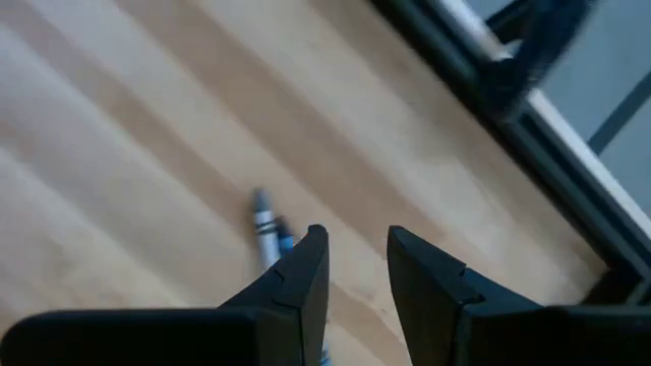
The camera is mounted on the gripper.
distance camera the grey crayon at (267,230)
17 cm.
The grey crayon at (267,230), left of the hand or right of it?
Left.
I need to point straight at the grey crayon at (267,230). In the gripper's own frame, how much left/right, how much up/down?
4 cm left, 3 cm down.
